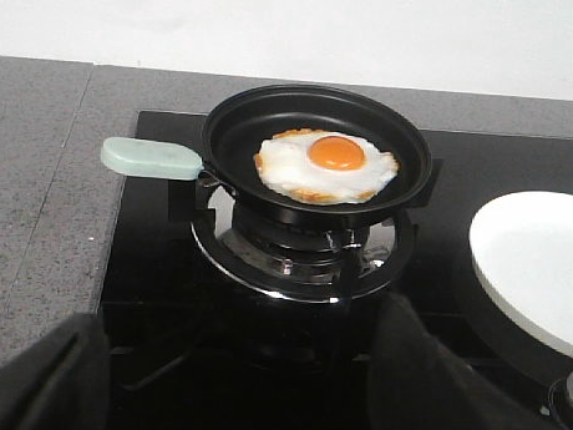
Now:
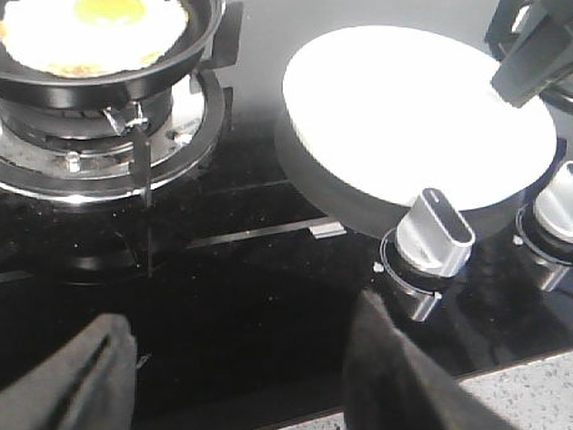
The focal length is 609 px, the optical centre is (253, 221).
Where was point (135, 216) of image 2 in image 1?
[328, 320]
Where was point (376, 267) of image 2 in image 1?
[543, 410]
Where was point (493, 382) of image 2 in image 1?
out of view
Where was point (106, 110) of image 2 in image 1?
[327, 232]
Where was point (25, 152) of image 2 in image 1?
[251, 253]
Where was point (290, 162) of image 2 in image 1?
[468, 300]
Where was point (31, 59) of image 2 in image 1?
[276, 184]
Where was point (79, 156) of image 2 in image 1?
[292, 263]
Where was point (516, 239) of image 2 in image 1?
out of view
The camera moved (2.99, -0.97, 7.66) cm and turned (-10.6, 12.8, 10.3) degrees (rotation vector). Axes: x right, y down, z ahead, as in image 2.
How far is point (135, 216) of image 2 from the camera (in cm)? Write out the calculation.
Match in image 1: (328, 320)
Lens distortion: small
Corrected for the turn = (328, 320) rotated by (10.6, -12.8, -10.3) degrees = (198, 204)
Disparity in x = 198 - 135 = 63 px
Pixels from centre = 198 - 253 = -55 px
Depth = (focal length * move right - pixels from centre * move ahead) / disparity = (609 * 2.99 - (-55) * 7.66) / 63 = (1820.91 - (-421.3)) / 63 = 2242.21 / 63 = 35.6 cm
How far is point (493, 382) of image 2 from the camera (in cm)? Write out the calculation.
Match in image 1: out of view, so can't triangulate
Depth: about 30.8 cm
